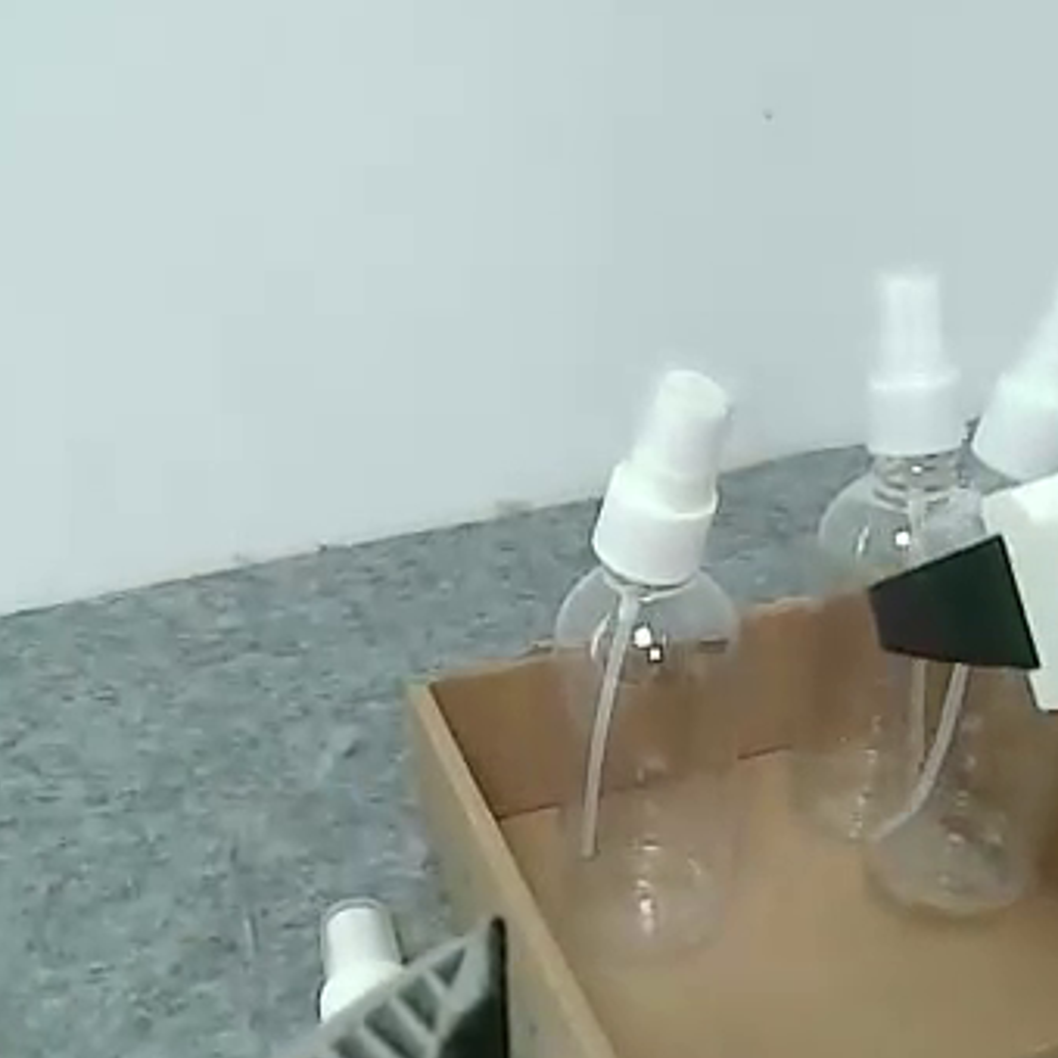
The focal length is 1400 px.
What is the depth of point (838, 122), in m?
0.584
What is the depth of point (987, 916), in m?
0.418
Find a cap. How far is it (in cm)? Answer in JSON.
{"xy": [658, 508], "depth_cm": 31.4}
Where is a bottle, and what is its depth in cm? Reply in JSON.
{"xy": [645, 636], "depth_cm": 34.3}
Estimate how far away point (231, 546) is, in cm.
58.9
